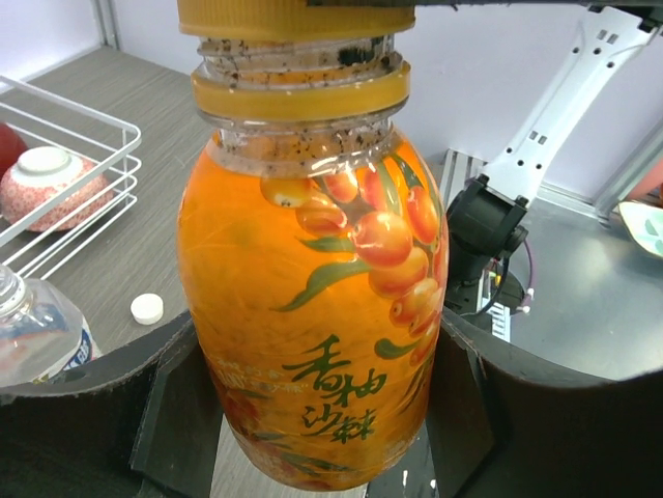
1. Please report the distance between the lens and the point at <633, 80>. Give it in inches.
23.4 in
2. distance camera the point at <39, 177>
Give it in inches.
17.0 in
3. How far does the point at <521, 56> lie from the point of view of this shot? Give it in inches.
24.7 in
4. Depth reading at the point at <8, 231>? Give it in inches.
13.2 in
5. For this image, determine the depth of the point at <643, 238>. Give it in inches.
25.8 in
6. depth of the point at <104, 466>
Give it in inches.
2.5 in
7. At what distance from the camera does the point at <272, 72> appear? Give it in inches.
2.5 in
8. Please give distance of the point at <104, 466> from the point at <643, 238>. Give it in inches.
31.7 in
